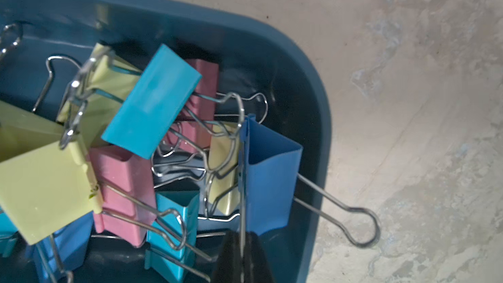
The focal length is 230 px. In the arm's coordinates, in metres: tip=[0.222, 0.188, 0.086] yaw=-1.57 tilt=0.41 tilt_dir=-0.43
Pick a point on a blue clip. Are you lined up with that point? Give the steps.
Blue clip: pixel (137, 128)
Where the gripper would land: (226, 189)
Offset right in the image: about -0.047 m
Offset up in the image: about 0.043 m
Image right, in the arm's axes = (cos(yaw), sin(yaw)) = (cos(-1.57), sin(-1.57)) = (0.001, -1.000)
Image up, in the arm's axes = (-sin(yaw), cos(yaw)) = (1.000, 0.001)
Move = offset right * image right + offset up * image up = -0.047 * (0.001, -1.000) + 0.043 * (1.000, 0.001) = (0.043, 0.047) m
Target = tip + move = (0.222, 0.188) + (0.043, 0.047) = (0.265, 0.235) m
Length of the move = sqrt(0.043^2 + 0.047^2) = 0.064 m
Lined up (within 0.02 m)? 0.064 >= 0.02, so no
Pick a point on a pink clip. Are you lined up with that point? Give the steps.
Pink clip: pixel (119, 167)
Where the gripper would land: (226, 189)
Offset right in the image: about -0.059 m
Offset up in the image: about 0.022 m
Image right, in the arm's axes = (cos(yaw), sin(yaw)) = (cos(-1.57), sin(-1.57)) = (0.001, -1.000)
Image up, in the arm's axes = (-sin(yaw), cos(yaw)) = (1.000, 0.001)
Move = offset right * image right + offset up * image up = -0.059 * (0.001, -1.000) + 0.022 * (1.000, 0.001) = (0.022, 0.059) m
Target = tip + move = (0.222, 0.188) + (0.022, 0.059) = (0.244, 0.247) m
Length of the move = sqrt(0.022^2 + 0.059^2) = 0.063 m
Lined up (within 0.02 m)? 0.063 >= 0.02, so no
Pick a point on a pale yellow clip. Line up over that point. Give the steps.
Pale yellow clip: pixel (38, 179)
Where the gripper would land: (226, 189)
Offset right in the image: about -0.090 m
Offset up in the image: about 0.022 m
Image right, in the arm's axes = (cos(yaw), sin(yaw)) = (cos(-1.57), sin(-1.57)) = (0.001, -1.000)
Image up, in the arm's axes = (-sin(yaw), cos(yaw)) = (1.000, 0.001)
Move = offset right * image right + offset up * image up = -0.090 * (0.001, -1.000) + 0.022 * (1.000, 0.001) = (0.022, 0.090) m
Target = tip + move = (0.222, 0.188) + (0.022, 0.090) = (0.244, 0.278) m
Length of the move = sqrt(0.022^2 + 0.090^2) = 0.093 m
Lined up already (within 0.02 m)? 0.093 >= 0.02, so no
